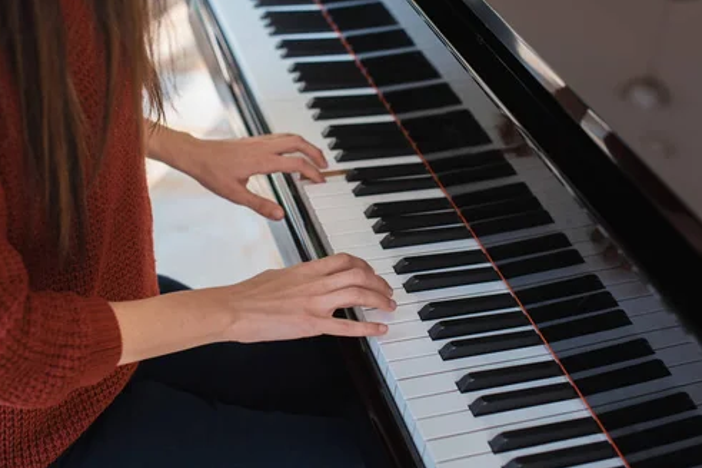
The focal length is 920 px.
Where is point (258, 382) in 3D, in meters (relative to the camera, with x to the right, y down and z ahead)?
(-0.14, 0.22, 1.36)

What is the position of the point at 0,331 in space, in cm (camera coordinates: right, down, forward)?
(-33, 9, 87)

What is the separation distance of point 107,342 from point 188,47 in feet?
7.28

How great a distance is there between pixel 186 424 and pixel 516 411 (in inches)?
16.5

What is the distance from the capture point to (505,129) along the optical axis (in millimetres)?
1076

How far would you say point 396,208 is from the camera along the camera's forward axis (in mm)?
1253

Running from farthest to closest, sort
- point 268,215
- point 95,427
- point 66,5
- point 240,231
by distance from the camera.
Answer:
1. point 240,231
2. point 268,215
3. point 95,427
4. point 66,5

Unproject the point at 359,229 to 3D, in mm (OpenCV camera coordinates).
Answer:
(12, -6, 1242)

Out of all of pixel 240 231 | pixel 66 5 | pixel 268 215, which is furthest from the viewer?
pixel 240 231

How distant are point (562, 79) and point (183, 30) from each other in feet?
7.66

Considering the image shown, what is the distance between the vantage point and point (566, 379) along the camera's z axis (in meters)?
1.05

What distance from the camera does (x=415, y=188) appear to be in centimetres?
129

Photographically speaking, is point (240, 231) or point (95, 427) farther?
point (240, 231)

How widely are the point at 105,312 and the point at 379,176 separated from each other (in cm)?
47

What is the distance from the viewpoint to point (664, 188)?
2.84 feet

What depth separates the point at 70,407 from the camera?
3.62 feet

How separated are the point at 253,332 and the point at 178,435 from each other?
0.65 feet

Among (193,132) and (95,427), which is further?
(193,132)

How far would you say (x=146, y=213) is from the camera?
1.20 metres

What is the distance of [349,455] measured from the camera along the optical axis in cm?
117

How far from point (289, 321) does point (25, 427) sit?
0.33 meters

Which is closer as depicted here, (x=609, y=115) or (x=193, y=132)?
(x=609, y=115)

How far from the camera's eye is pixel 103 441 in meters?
1.14
